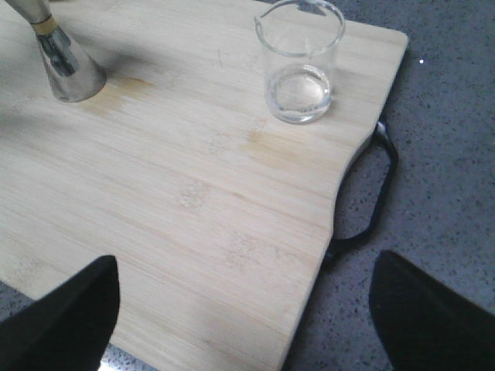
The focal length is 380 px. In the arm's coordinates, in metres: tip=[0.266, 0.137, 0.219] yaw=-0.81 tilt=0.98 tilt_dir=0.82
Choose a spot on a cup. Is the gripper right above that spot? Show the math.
Cup: pixel (292, 58)
Going straight down, the gripper lands at: (270, 339)
Offset right in the image ~ 0.024 m
Offset up in the image ~ 0.129 m
Image right, in the arm's axes = (cos(yaw), sin(yaw)) = (cos(-0.81), sin(-0.81)) = (0.689, -0.724)
Image up, in the arm's axes = (-sin(yaw), cos(yaw)) = (0.724, 0.689)
Move = offset right * image right + offset up * image up = 0.024 * (0.689, -0.724) + 0.129 * (0.724, 0.689) = (0.110, 0.072) m
Target = tip + move = (0.266, 0.137) + (0.110, 0.072) = (0.376, 0.209) m
Length of the move = sqrt(0.110**2 + 0.072**2) = 0.131 m
Lined up (within 0.02 m)? 0.131 >= 0.02, so no
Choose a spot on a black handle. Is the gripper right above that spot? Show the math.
Black handle: pixel (339, 246)
Going straight down, the gripper lands at: (270, 339)
Offset right in the image ~ 0.040 m
Offset up in the image ~ 0.046 m
Image right, in the arm's axes = (cos(yaw), sin(yaw)) = (cos(-0.81), sin(-0.81)) = (0.689, -0.724)
Image up, in the arm's axes = (-sin(yaw), cos(yaw)) = (0.724, 0.689)
Move = offset right * image right + offset up * image up = 0.040 * (0.689, -0.724) + 0.046 * (0.724, 0.689) = (0.061, 0.003) m
Target = tip + move = (0.266, 0.137) + (0.061, 0.003) = (0.327, 0.140) m
Length of the move = sqrt(0.061**2 + 0.003**2) = 0.061 m
Lined up (within 0.02 m)? 0.061 >= 0.02, so no
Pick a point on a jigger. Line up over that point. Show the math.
Jigger: pixel (76, 77)
Going straight down, the gripper lands at: (270, 339)
Offset right in the image ~ -0.123 m
Offset up in the image ~ 0.172 m
Image right, in the arm's axes = (cos(yaw), sin(yaw)) = (cos(-0.81), sin(-0.81)) = (0.689, -0.724)
Image up, in the arm's axes = (-sin(yaw), cos(yaw)) = (0.724, 0.689)
Move = offset right * image right + offset up * image up = -0.123 * (0.689, -0.724) + 0.172 * (0.724, 0.689) = (0.040, 0.208) m
Target = tip + move = (0.266, 0.137) + (0.040, 0.208) = (0.306, 0.345) m
Length of the move = sqrt(0.040**2 + 0.208**2) = 0.212 m
Lined up to begin with (within 0.02 m)? 0.212 >= 0.02, so no
